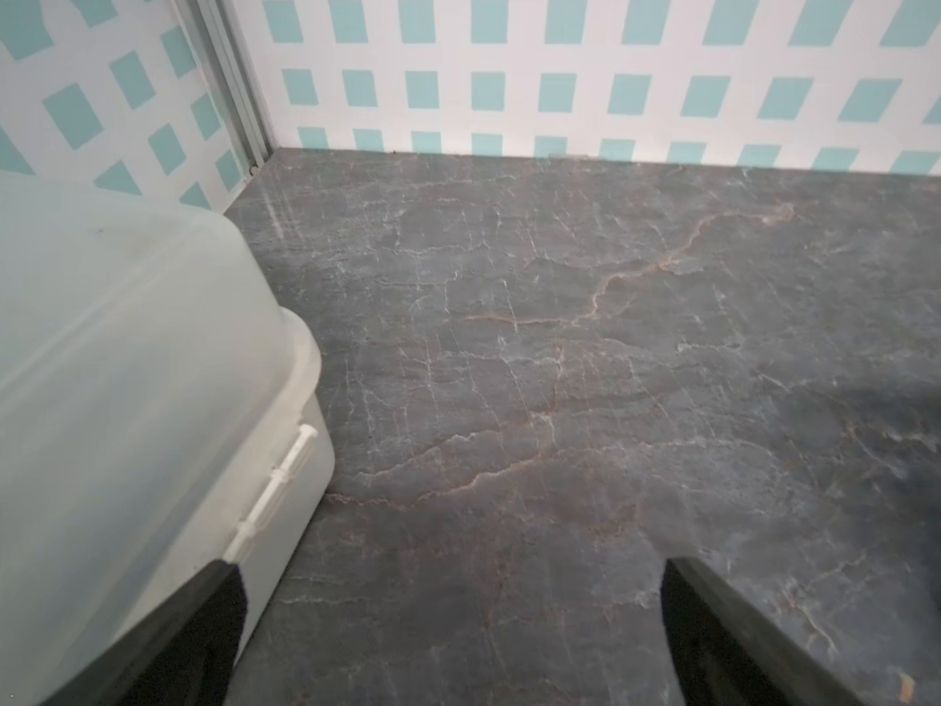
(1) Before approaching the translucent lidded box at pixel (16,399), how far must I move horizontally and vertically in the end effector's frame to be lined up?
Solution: left: 0.081 m, up: 0.041 m
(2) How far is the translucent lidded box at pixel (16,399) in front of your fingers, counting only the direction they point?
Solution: 0.007 m
